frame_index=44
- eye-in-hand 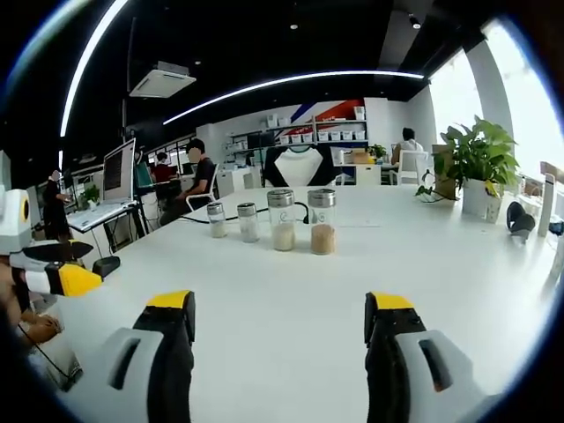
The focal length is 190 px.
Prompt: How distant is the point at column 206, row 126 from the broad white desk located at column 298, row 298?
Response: They're about 6.55 meters apart.

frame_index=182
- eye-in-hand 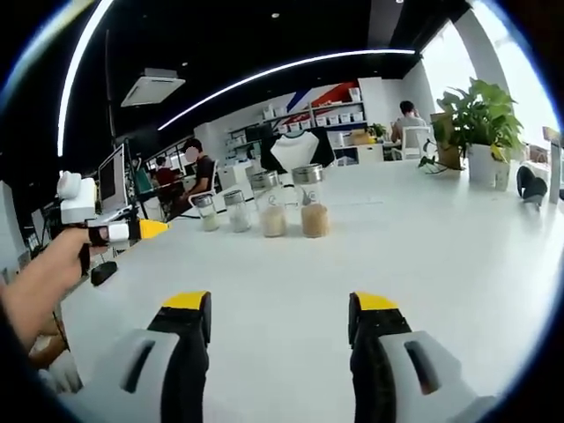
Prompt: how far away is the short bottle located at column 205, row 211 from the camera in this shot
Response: 0.46 meters.

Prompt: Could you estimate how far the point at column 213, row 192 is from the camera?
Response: Looks like 1.94 meters.

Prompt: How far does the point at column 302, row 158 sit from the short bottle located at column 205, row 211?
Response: Just about 0.84 meters.

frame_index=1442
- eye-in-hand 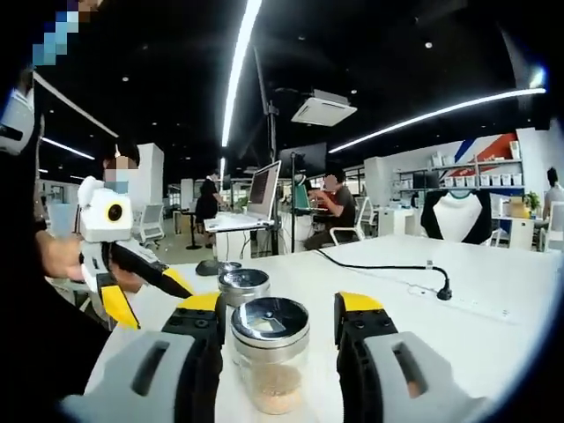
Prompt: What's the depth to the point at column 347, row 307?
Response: About 0.08 meters.

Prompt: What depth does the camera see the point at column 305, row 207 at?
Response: Estimated at 1.96 meters.

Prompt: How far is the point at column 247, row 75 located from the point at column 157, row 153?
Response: It's about 3.40 meters.

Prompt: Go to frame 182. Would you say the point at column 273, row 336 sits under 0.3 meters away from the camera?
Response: Yep.

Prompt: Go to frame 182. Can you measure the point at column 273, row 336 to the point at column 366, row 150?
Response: About 2.81 meters, straight-line.

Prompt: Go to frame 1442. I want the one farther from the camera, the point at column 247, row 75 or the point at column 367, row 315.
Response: The point at column 247, row 75 is further.

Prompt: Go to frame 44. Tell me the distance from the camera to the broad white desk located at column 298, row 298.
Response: Maybe 0.25 meters.

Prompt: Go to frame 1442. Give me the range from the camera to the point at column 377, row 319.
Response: 0.07 meters from the camera.

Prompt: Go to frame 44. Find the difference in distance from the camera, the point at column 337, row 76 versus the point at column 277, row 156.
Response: That's about 2.28 meters.

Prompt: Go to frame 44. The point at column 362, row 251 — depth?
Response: I'd estimate 0.35 meters.

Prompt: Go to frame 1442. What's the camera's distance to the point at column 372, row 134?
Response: Its depth is about 3.85 meters.

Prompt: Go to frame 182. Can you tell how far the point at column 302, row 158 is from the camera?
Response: That's 1.15 meters.

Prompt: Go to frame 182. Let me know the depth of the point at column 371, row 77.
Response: It's 3.64 meters away.

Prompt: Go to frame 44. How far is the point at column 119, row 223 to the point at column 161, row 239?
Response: Around 2.28 meters.

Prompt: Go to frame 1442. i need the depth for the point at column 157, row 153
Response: 4.12 meters, roughly.

